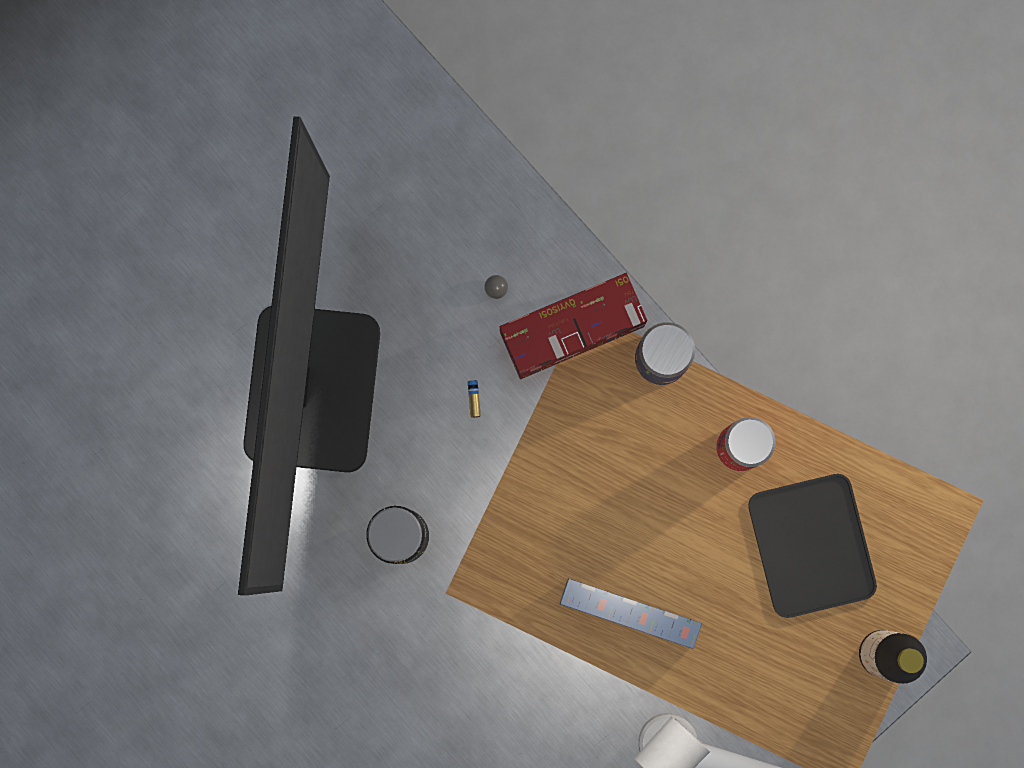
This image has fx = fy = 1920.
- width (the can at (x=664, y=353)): 0.07 meters
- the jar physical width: 0.08 meters
